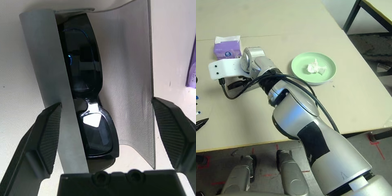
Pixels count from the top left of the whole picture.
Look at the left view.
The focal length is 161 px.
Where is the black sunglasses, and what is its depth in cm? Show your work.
Position in the image: (89, 102)
Edges: (73, 16), (104, 157)
Size in pixels = sqrt((104 - 73)**2 + (157 - 16)**2) = 144 px
Actual size ~ 12.7 cm
Distance = focal length * actual size / size in pixels = 161 * 12.7 / 144 = 14.2 cm
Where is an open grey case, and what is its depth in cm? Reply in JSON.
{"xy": [129, 73], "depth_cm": 15.4}
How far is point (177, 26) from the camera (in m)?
0.203
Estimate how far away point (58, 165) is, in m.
0.171
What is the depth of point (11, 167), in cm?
7.1
